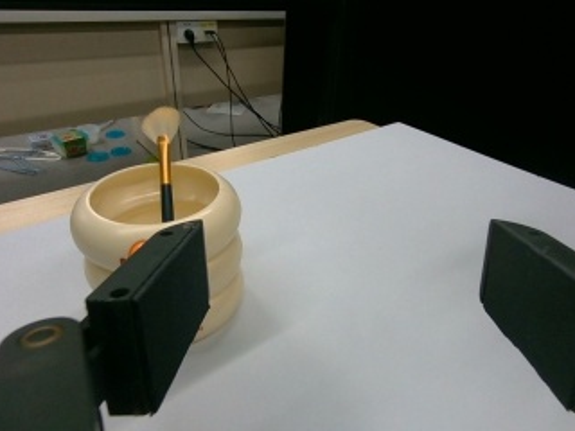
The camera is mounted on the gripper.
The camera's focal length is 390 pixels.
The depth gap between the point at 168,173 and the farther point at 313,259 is 10.2 centimeters.
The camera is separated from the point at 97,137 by 221.5 centimeters.
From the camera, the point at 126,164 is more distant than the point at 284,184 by 147.4 centimeters.
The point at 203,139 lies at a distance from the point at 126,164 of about 43.2 centimeters.
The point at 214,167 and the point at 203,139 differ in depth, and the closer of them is the point at 214,167.
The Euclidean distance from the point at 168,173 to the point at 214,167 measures 29.9 centimeters.
